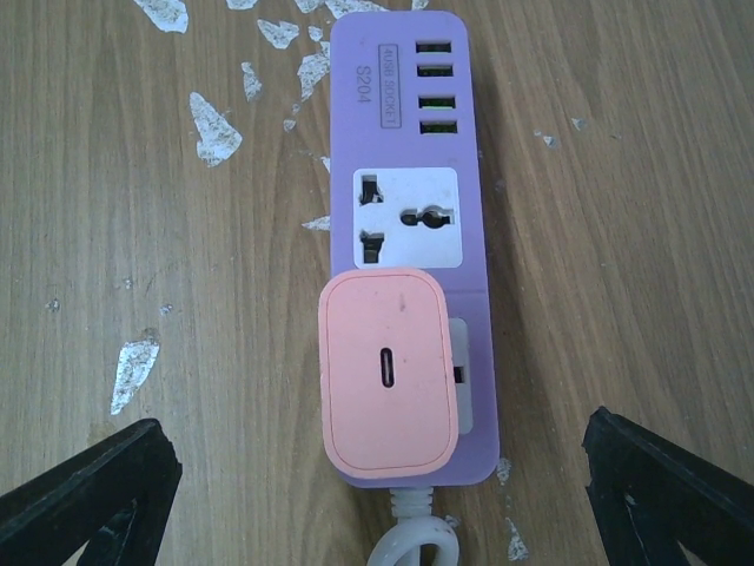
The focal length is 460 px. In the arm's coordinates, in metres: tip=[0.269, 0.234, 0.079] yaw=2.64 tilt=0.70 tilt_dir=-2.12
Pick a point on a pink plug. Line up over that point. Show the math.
Pink plug: at (389, 372)
Where the gripper would land: (381, 443)
Gap right in the picture ≈ 0.002 m
Gap up in the picture ≈ 0.015 m
Picture right, in the arm's axes = (cos(yaw), sin(yaw)) = (cos(2.64), sin(2.64)) = (-0.877, 0.481)
Picture up, in the arm's axes = (-sin(yaw), cos(yaw)) = (-0.481, -0.877)
Move = gap right * picture right + gap up * picture up = 0.002 * (-0.877, 0.481) + 0.015 * (-0.481, -0.877) = (-0.009, -0.012) m
New position = tip + move = (0.269, 0.234) + (-0.009, -0.012) = (0.260, 0.222) m
Length of the move = sqrt((-0.009)^2 + (-0.012)^2) = 0.015 m
Lined up to begin with (within 0.02 m)? 0.015 < 0.02, so yes
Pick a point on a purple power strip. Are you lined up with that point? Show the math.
Purple power strip: at (407, 130)
Where the gripper would land: (381, 443)
Gap right in the picture ≈ 0.012 m
Gap up in the picture ≈ 0.095 m
Picture right, in the arm's axes = (cos(yaw), sin(yaw)) = (cos(2.64), sin(2.64)) = (-0.877, 0.481)
Picture up, in the arm's axes = (-sin(yaw), cos(yaw)) = (-0.481, -0.877)
Move = gap right * picture right + gap up * picture up = 0.012 * (-0.877, 0.481) + 0.095 * (-0.481, -0.877) = (-0.056, -0.078) m
New position = tip + move = (0.269, 0.234) + (-0.056, -0.078) = (0.213, 0.156) m
Length of the move = sqrt((-0.056)^2 + (-0.078)^2) = 0.096 m
Lined up (within 0.02 m)? 0.096 >= 0.02, so no
